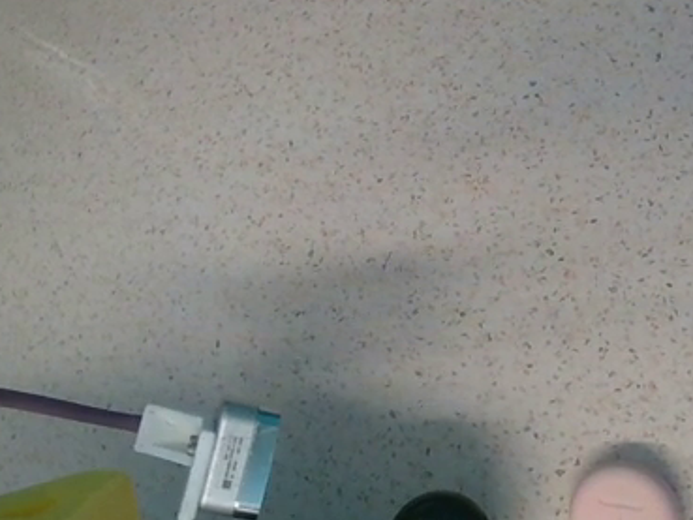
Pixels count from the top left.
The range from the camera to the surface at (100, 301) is 55.5 centimeters.
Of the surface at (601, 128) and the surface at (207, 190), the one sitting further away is the surface at (207, 190).
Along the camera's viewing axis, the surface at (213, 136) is 54.7 centimeters out.
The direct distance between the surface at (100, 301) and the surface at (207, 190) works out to 11.4 centimeters.
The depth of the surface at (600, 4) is 41.5 centimeters.
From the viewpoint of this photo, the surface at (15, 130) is 67.7 centimeters away.
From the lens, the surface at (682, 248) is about 35.2 centimeters away.
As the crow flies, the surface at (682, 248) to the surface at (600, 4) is 15.9 centimeters.
